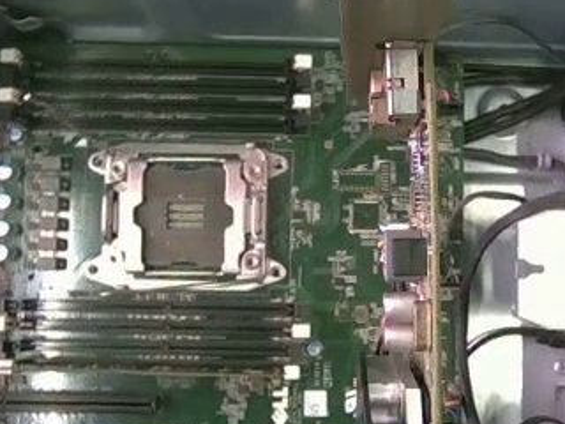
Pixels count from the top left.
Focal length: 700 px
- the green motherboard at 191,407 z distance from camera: 35.6cm
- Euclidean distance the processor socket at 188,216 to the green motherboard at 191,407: 9.7cm
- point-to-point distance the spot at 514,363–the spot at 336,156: 14.6cm
